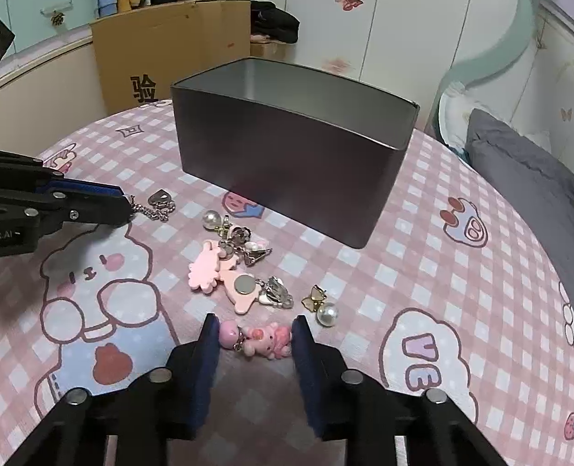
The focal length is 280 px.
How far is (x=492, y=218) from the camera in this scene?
21.2 centimetres

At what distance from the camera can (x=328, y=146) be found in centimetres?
13.1

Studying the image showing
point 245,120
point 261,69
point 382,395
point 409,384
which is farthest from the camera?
point 261,69

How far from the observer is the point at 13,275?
116 millimetres

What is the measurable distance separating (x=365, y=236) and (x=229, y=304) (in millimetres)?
83

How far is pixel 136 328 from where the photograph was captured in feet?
0.374

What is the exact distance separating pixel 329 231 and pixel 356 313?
5.1 cm

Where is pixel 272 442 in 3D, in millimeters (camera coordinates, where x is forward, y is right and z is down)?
(90, -3, 82)

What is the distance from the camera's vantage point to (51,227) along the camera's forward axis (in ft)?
0.339

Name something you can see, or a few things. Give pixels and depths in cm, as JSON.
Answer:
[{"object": "pink charm", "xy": [255, 338], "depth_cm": 11.4}, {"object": "tin", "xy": [292, 174], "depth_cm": 15.3}, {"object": "bench", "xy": [486, 275], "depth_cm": 16.4}]

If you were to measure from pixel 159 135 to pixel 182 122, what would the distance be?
8.2cm

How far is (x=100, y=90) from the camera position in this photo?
0.769m

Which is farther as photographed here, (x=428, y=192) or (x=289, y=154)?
(x=428, y=192)

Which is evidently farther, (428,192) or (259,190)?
(428,192)

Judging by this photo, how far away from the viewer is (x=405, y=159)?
9.61 inches

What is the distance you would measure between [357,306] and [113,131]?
26.8cm

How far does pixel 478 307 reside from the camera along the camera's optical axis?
14.6cm

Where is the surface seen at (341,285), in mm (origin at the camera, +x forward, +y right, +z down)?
(146, 29, 27)
